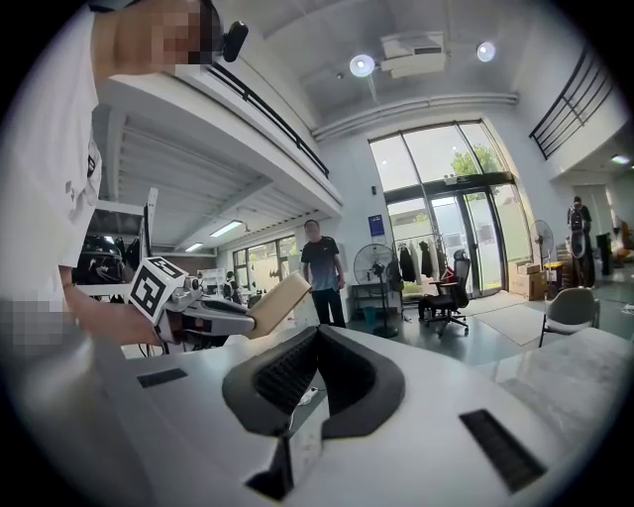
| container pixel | (280, 300) |
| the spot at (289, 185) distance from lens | 198 centimeters |
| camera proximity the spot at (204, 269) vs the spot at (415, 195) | The spot at (415, 195) |
